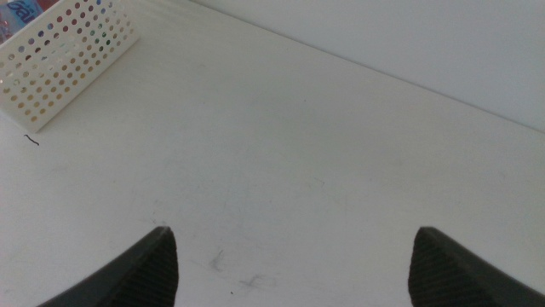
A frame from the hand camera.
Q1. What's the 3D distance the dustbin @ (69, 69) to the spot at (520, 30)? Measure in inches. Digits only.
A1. 22.9

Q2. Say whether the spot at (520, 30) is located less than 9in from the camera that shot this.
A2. no

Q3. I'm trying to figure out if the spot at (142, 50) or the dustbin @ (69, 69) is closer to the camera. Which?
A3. dustbin @ (69, 69)

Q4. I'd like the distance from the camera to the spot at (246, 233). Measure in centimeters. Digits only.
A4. 47.4

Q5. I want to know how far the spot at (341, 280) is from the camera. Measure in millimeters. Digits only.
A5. 445

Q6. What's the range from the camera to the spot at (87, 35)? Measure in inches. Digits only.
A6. 21.5

